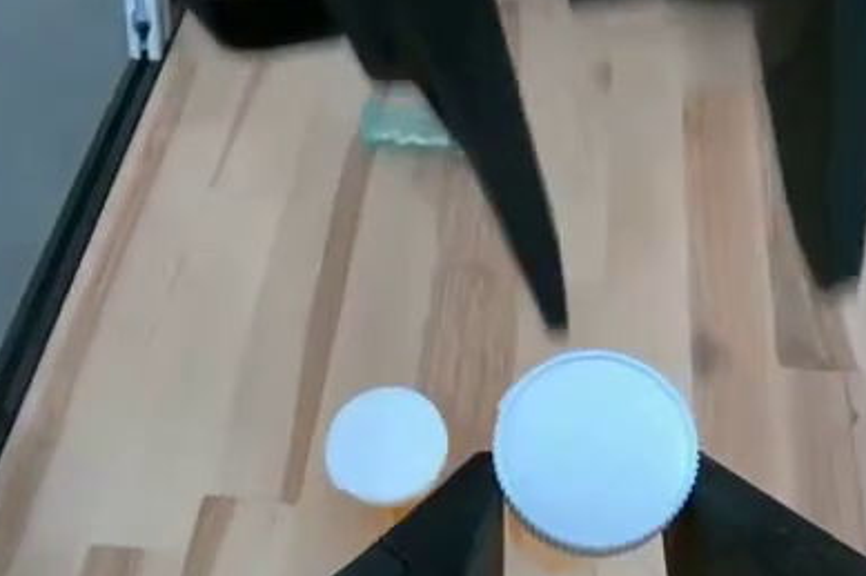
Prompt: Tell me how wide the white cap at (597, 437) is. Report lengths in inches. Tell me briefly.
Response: The real width of the white cap at (597, 437) is roughly 1.0in.

